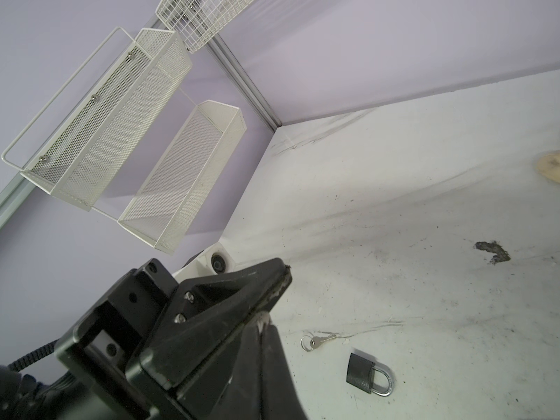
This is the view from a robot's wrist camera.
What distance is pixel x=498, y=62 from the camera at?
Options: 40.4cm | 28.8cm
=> 40.4cm
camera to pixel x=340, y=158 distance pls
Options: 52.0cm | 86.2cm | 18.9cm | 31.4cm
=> 52.0cm
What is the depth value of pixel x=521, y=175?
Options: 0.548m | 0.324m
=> 0.324m
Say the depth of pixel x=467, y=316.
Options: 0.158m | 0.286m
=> 0.286m
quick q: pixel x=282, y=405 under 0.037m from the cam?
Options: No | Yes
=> No
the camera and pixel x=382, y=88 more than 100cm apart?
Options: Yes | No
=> No
